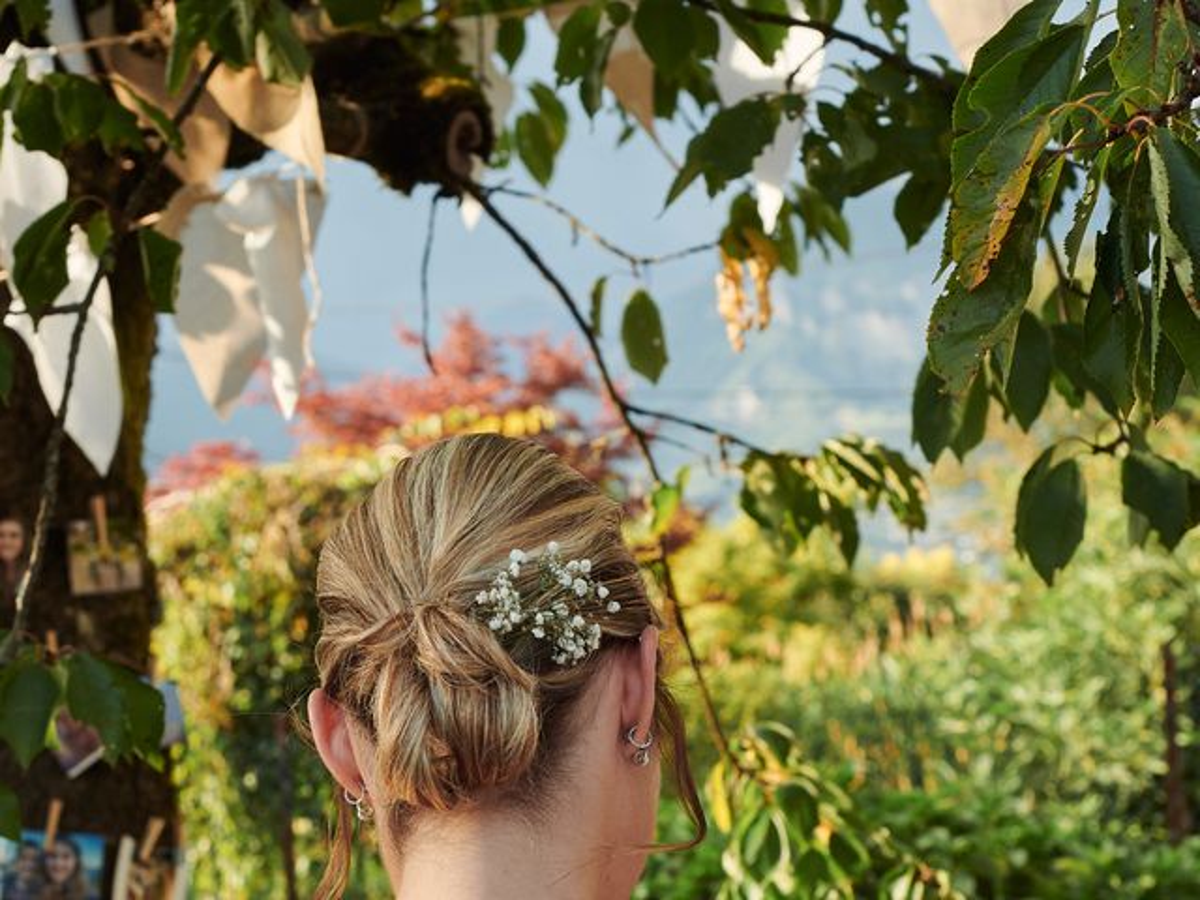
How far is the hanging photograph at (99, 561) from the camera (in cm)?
172.8
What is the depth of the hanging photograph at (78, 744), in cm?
168.9
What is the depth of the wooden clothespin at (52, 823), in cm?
169.3
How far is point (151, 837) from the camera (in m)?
1.760
